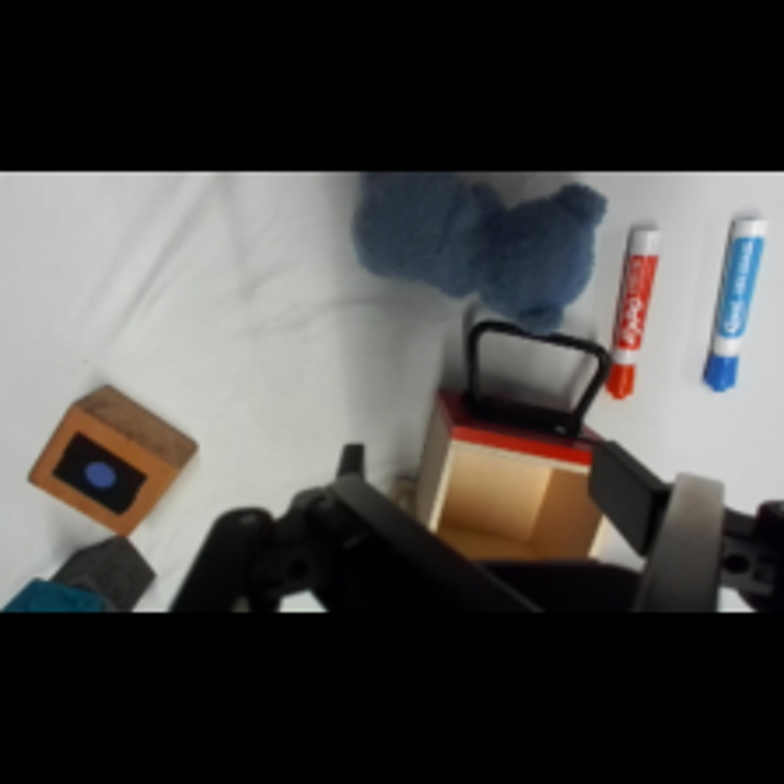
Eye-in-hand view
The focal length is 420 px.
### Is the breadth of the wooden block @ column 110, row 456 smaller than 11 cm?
yes

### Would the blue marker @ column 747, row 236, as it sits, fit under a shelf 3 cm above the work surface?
yes

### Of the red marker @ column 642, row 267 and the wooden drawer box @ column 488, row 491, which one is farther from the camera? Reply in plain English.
The farther one is the wooden drawer box.

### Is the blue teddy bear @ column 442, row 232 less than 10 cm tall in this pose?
yes

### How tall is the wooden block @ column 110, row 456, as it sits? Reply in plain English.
Its top is 3.8 cm up.

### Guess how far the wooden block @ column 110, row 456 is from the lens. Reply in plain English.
It's roughly 32.2 cm from the lens.

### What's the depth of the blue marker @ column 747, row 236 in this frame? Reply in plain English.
It's roughly 28.4 cm from the lens.

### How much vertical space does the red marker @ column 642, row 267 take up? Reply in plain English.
I'd say 1.9 cm.

